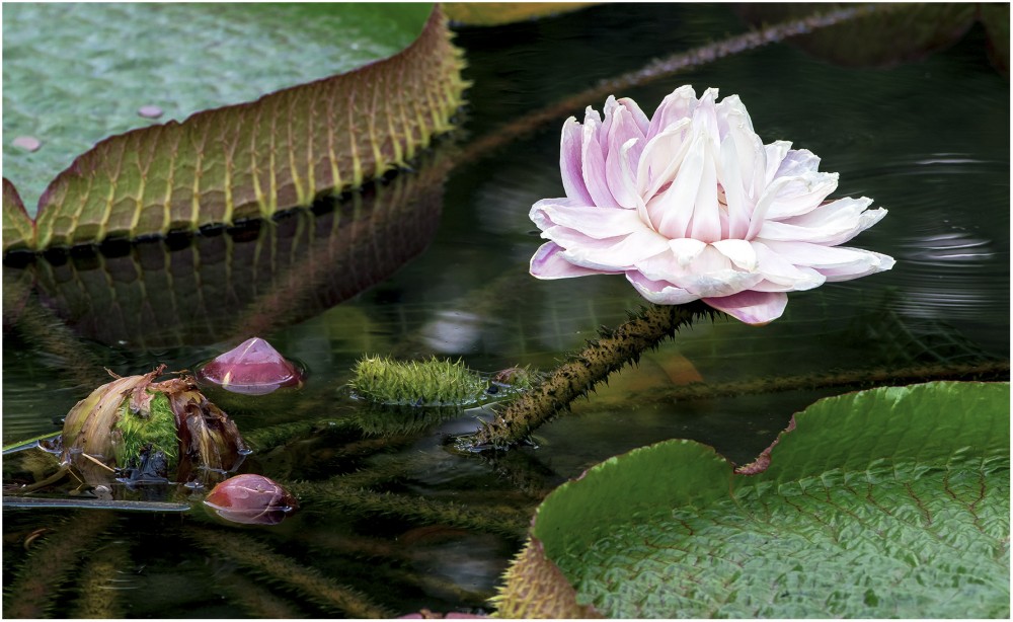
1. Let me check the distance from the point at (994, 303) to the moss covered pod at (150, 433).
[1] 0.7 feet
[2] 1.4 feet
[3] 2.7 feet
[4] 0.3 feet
3
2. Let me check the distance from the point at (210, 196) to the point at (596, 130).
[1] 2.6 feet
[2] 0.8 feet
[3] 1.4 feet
1
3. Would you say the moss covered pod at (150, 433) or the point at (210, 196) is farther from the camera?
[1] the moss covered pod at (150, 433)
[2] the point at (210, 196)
2
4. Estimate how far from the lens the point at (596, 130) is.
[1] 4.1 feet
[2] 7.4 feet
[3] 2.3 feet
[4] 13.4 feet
1
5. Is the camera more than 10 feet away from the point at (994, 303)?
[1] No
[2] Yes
1
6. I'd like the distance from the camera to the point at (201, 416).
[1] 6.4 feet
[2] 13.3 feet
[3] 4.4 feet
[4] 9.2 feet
3
